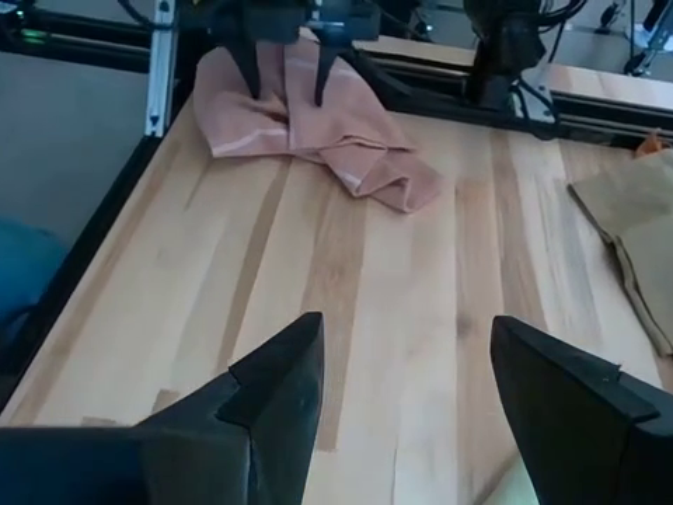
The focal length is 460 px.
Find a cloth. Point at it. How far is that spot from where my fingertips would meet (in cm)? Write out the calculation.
Where the fingertips would meet: at (411, 331), depth ≈ 10.9 cm
Cloth: at (344, 133), depth ≈ 49.5 cm
Forward = object depth − fingertip depth = 49.5 − 10.9 = 38.6 cm
Right of the fingertips ≈ -3.6 cm
Down from the fingertips ≈ -14.9 cm
Distance = √(forward² + right² + down²) = √(38.6² + (-3.6)² + (-14.9)²) = 41.5 cm
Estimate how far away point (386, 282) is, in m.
0.411
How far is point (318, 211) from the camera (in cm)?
45.4
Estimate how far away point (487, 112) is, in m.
0.561
